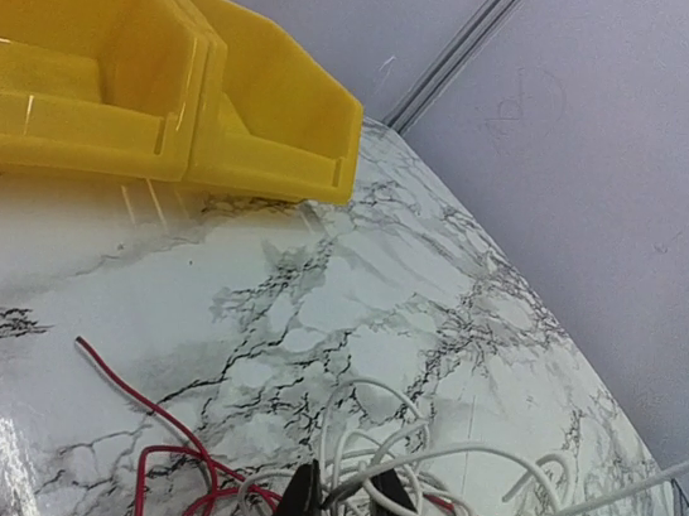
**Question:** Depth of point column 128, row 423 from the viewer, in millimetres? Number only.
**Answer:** 118

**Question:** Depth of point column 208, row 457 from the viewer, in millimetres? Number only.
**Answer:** 127

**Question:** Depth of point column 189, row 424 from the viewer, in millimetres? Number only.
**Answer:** 132

